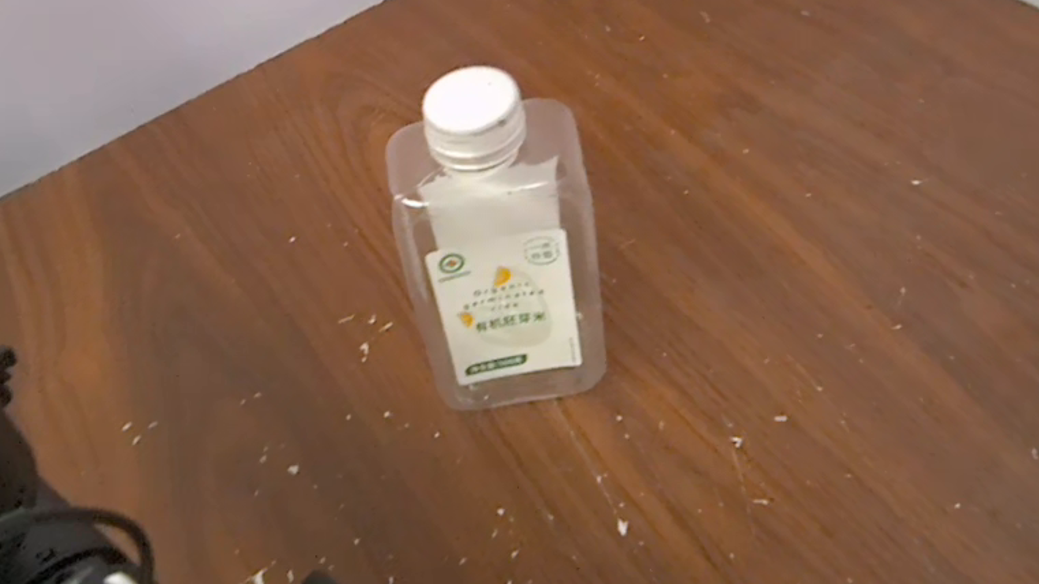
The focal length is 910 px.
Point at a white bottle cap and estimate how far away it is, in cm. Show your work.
Pixel: (478, 120)
Edge pixels: (466, 67), (481, 170)
Size in the image = √((481 - 466)² + (170 - 67)²) = 104 px
True size ≈ 4.0 cm
Distance from the camera = focal length · true size / size in the image = 910 · 4.0 / 104 = 35.0 cm
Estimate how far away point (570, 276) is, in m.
0.398
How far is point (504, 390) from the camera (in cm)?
44.5
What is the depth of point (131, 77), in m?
0.708
